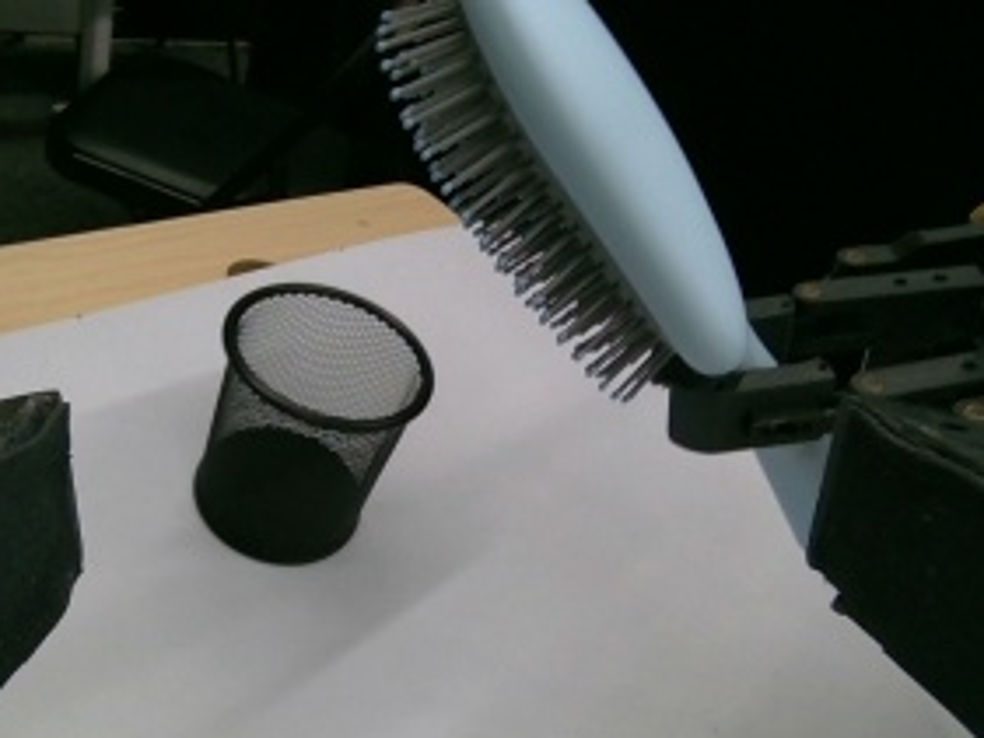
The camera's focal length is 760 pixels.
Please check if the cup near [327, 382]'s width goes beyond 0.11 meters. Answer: No
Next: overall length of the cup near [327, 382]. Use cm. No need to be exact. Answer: My estimate is 13 centimeters.
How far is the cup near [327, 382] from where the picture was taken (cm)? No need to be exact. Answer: I'd estimate 38 centimeters.
